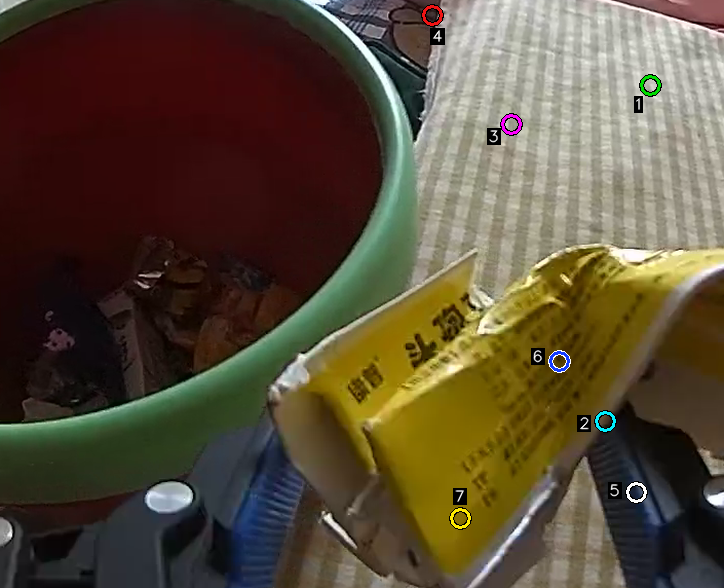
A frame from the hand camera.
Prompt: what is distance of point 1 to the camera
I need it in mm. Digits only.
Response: 302

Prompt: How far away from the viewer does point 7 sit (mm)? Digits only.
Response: 82

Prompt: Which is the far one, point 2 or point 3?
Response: point 3

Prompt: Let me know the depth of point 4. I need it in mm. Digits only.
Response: 940

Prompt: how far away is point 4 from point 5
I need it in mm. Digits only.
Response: 985

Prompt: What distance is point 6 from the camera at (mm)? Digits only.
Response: 93

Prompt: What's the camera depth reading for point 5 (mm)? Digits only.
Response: 79

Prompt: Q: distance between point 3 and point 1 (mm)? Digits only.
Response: 95

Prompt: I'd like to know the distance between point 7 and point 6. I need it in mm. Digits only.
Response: 29

